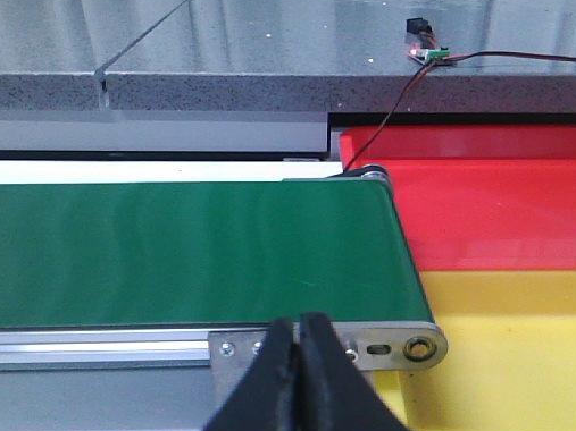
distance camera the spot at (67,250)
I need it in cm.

33.0 cm

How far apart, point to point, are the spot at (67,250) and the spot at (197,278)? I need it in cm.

8.4 cm

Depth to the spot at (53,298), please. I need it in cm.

29.2 cm

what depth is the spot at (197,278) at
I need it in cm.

30.5 cm

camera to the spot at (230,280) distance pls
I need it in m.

0.302 m

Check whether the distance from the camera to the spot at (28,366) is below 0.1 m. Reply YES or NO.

NO

